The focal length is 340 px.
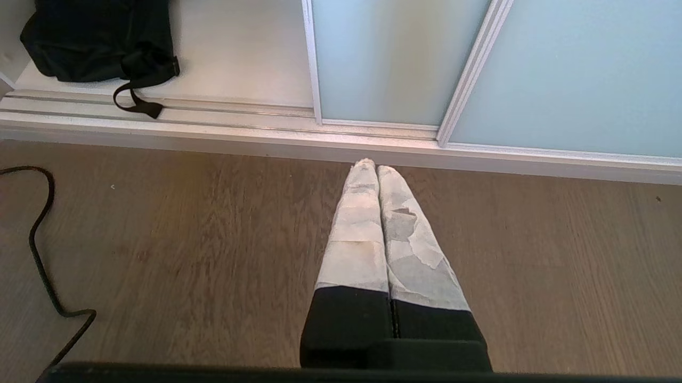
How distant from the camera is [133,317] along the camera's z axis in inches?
26.86

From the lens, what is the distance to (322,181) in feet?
2.709

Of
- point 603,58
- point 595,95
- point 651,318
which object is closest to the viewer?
point 603,58

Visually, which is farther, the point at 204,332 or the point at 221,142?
the point at 221,142

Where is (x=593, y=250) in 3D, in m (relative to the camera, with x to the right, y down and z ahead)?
(0.572, 0.129, 0.773)

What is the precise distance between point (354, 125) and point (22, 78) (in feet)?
2.745

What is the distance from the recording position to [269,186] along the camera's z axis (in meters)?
0.816

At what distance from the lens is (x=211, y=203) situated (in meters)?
0.794

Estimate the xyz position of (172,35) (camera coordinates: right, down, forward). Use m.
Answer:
(-0.458, -0.427, 0.908)

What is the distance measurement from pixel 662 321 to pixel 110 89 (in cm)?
135.8

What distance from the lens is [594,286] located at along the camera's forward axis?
737mm

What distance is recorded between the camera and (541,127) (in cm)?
70.3

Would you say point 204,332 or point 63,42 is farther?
point 63,42

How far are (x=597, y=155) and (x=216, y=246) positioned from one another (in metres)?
0.885

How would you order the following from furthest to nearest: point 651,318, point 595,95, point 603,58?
point 651,318 → point 595,95 → point 603,58

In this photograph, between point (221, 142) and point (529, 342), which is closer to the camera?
point (529, 342)

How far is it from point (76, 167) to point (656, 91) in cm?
123.6

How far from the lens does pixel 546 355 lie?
0.676 m

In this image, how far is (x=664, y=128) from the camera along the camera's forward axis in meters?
0.683

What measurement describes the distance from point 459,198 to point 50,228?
3.072 ft

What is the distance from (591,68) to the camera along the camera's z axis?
1.842 feet

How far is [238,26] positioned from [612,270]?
1.102 metres

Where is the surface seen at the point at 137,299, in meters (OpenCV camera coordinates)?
(-0.424, 0.216, 0.697)
